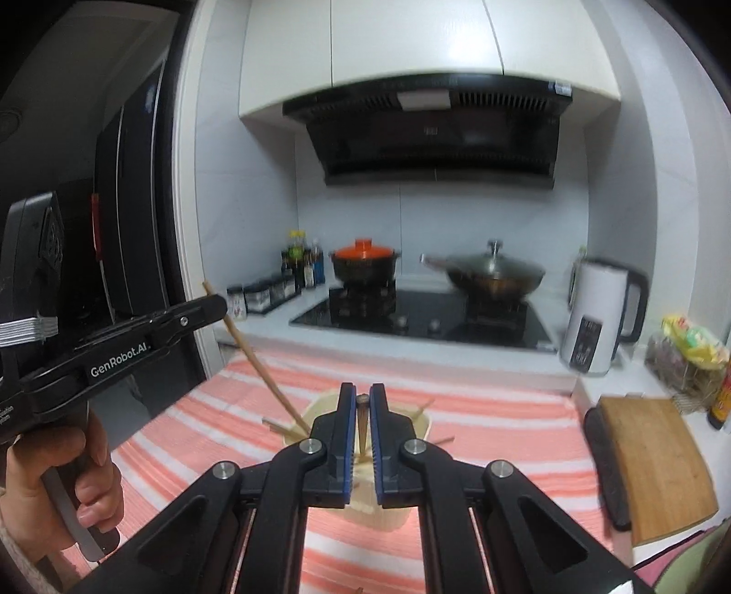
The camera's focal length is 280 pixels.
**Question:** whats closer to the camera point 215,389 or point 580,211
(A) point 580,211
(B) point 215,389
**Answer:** (B) point 215,389

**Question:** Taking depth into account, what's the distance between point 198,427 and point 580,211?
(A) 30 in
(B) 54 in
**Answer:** (B) 54 in

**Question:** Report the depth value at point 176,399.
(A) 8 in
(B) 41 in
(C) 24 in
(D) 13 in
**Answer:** (B) 41 in

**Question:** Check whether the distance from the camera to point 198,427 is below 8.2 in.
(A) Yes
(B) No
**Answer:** (B) No

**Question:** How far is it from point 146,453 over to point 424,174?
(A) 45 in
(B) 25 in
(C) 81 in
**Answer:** (A) 45 in

